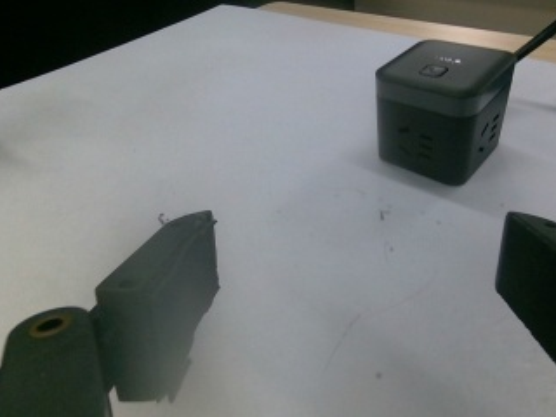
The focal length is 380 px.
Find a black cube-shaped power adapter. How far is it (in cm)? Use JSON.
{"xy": [443, 82], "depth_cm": 18.7}
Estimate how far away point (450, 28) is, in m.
0.44
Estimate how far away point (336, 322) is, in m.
0.16
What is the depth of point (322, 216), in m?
0.21
